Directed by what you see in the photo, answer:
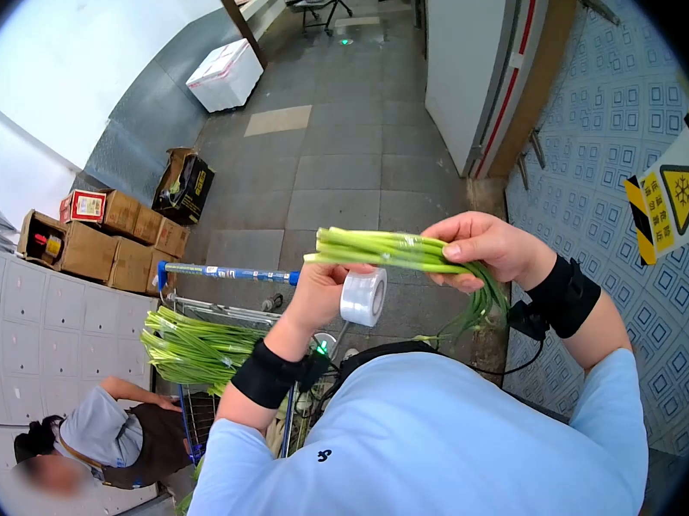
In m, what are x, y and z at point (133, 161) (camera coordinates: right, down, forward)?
(-1.550, -0.748, 1.417)

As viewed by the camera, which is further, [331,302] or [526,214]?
[526,214]

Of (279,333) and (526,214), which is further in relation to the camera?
(526,214)

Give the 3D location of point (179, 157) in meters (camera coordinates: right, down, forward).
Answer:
(-1.300, -0.824, 1.721)

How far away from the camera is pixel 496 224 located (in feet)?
0.786

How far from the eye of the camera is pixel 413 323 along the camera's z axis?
57.61 inches

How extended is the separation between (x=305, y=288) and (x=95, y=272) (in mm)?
1561

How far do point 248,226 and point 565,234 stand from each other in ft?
6.055

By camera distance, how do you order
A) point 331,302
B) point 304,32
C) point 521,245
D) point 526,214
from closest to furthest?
point 521,245
point 331,302
point 526,214
point 304,32

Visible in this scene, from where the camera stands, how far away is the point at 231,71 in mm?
1738

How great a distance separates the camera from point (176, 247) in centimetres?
171.3

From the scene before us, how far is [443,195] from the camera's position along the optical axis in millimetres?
1642

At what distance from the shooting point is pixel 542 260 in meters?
0.244

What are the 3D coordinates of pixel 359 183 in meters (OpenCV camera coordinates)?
(0.102, -0.505, 1.747)

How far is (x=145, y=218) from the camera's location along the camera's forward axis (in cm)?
141.0

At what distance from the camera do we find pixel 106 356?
1.055 metres

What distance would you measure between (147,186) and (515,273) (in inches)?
88.67

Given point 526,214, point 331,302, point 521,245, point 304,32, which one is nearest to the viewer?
point 521,245

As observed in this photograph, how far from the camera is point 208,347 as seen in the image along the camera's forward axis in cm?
72.7

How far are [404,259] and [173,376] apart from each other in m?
0.862

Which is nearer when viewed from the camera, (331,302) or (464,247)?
(464,247)

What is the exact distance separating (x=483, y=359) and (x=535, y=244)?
1383mm

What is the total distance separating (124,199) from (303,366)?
1638mm
